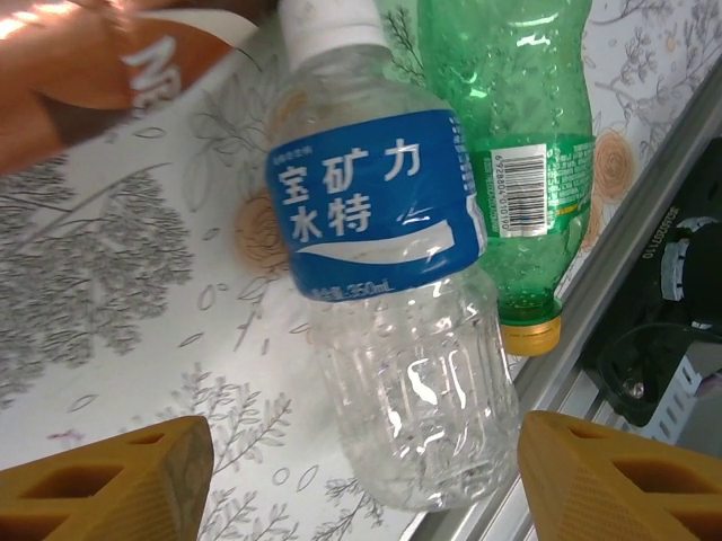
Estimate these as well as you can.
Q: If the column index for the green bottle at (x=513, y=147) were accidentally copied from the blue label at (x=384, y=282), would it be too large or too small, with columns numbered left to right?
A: too small
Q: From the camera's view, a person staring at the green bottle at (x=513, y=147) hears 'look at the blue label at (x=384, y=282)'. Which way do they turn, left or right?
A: left
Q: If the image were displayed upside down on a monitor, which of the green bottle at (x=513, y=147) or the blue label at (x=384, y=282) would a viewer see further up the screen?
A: the blue label
